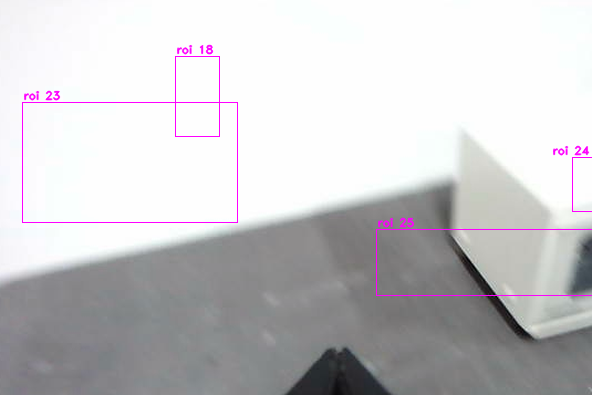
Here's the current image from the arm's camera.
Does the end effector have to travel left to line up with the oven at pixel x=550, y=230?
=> no
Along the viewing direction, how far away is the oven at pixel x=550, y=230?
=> 49.1 centimeters
